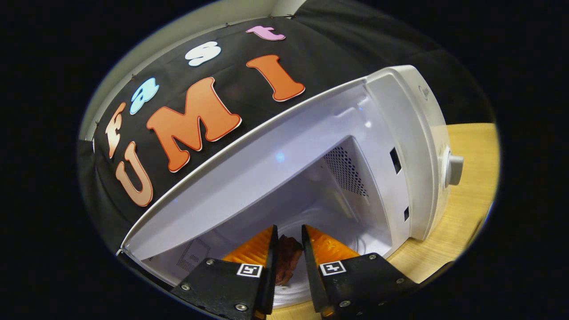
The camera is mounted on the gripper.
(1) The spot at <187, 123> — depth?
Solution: The spot at <187, 123> has a depth from the camera of 17.0 in.
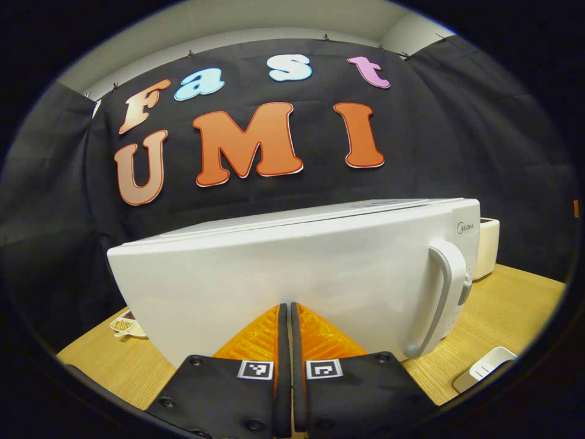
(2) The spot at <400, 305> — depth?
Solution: The spot at <400, 305> has a depth from the camera of 5.9 in.
